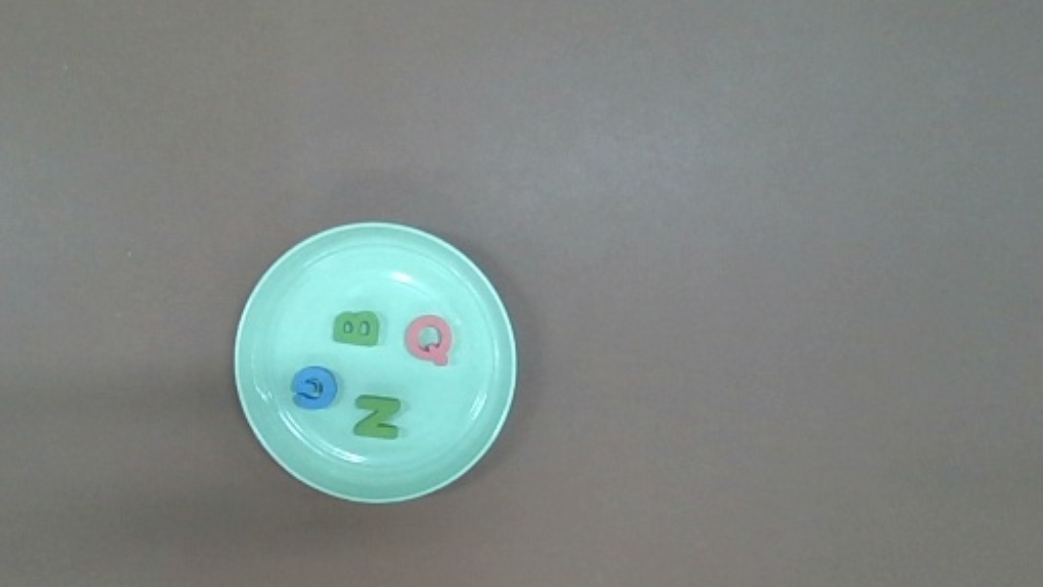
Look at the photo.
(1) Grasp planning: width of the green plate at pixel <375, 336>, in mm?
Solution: Close to 198 millimeters.
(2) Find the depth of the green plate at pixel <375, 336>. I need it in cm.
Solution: The camera is 57.3 centimeters from the green plate at pixel <375, 336>.
